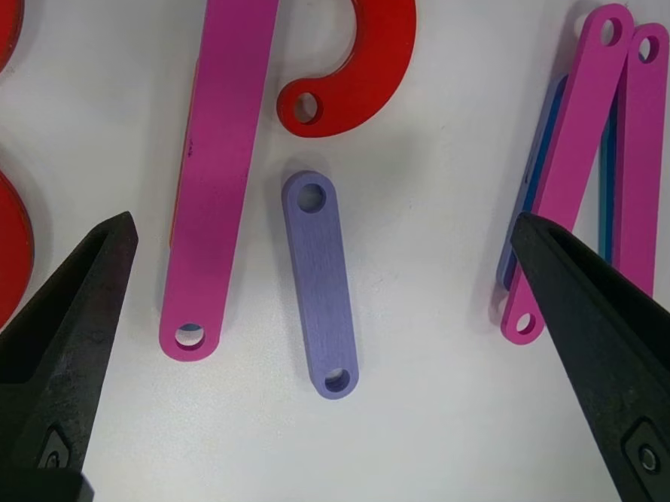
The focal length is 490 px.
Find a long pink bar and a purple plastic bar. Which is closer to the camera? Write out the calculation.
Long pink bar: at (232, 104), depth ≈ 14.3 cm
Purple plastic bar: at (313, 228), depth ≈ 16.4 cm
Compare the depths: 14.3 < 16.4
Answer: long pink bar
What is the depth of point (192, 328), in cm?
16.5
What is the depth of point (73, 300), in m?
0.089
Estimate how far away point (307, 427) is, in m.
0.194
